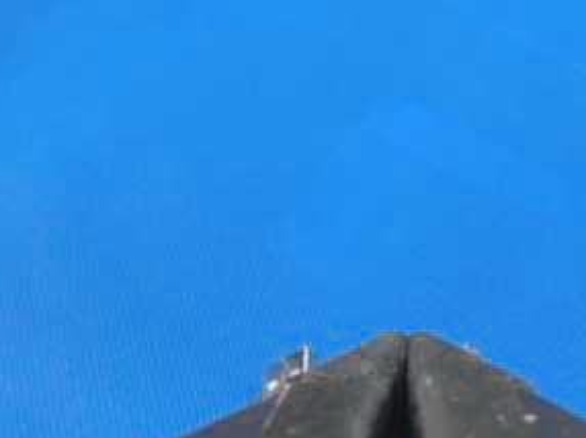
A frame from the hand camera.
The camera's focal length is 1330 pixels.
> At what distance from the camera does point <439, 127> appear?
39.6 centimetres.
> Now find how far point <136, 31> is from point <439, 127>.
9.7 centimetres.
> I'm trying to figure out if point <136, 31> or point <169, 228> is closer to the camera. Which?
Point <169, 228>.
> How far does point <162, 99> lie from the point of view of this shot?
39.4 centimetres.
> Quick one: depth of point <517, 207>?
37.5 centimetres.
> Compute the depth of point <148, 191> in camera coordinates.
36.7 centimetres.
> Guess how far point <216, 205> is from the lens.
36.5 centimetres.
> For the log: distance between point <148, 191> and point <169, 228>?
1.4 centimetres.
